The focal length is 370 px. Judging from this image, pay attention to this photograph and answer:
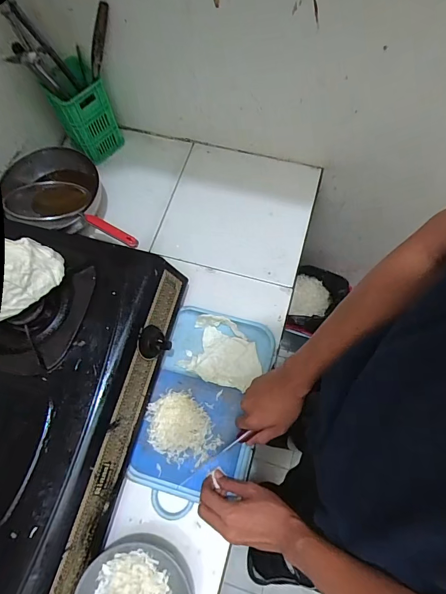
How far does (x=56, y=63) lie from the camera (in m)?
0.685

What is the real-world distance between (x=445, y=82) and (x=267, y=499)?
72.6cm

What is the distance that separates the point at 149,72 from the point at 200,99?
10.9 cm

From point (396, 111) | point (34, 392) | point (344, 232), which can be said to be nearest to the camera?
point (34, 392)

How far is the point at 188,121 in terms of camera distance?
2.674ft

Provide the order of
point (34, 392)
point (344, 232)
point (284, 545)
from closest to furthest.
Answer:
point (284, 545)
point (34, 392)
point (344, 232)

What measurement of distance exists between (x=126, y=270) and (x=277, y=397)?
311 mm

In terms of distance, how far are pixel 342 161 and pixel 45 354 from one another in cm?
69.3

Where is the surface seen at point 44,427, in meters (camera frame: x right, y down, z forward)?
(-0.250, 0.183, 0.520)

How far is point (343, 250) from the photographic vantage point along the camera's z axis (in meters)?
1.088

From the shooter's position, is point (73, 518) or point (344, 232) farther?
point (344, 232)

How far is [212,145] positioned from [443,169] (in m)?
0.498

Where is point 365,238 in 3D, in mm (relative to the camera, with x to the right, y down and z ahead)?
(405, -165, 1049)

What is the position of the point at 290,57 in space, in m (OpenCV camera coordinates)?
(0.110, -0.392, 0.607)

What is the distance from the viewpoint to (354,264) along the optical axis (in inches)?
43.93

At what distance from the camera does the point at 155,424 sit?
1.960ft

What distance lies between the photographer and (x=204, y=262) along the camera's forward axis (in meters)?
0.734

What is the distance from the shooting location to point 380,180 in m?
0.833

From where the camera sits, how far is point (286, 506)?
0.497 metres

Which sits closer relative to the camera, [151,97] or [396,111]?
[396,111]

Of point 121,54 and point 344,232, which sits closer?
point 121,54

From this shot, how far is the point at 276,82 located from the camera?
0.663m

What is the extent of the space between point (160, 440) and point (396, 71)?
717mm
